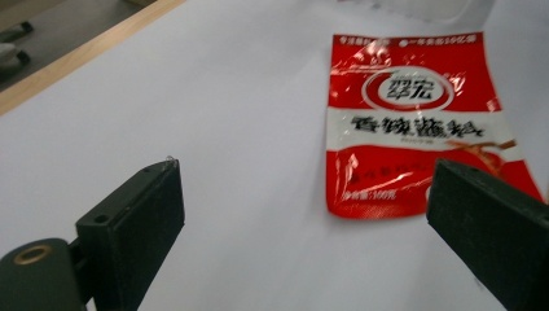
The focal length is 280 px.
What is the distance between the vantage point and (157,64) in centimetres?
35.2

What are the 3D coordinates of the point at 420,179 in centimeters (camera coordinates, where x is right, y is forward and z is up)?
(10.5, 20.3, -1.7)

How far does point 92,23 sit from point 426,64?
194.0 centimetres

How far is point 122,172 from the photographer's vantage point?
10.17 inches

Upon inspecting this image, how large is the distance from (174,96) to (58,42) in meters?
1.740

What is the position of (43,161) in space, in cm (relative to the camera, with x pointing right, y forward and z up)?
(-22.8, 27.4, -0.6)

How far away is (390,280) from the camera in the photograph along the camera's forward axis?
0.188 meters

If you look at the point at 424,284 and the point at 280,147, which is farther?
the point at 280,147

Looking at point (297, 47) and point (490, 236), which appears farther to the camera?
point (297, 47)

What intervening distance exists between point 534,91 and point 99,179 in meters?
0.424

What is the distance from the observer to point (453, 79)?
0.920 ft

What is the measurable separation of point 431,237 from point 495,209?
15.2 centimetres

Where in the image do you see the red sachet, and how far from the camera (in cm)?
[413,122], 25.8 cm

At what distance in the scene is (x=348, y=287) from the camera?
18.8 centimetres

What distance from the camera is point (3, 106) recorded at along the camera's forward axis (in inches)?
13.94

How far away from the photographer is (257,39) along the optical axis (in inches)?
14.39

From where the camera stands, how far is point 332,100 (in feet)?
0.943

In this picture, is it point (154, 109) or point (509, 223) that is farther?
point (154, 109)
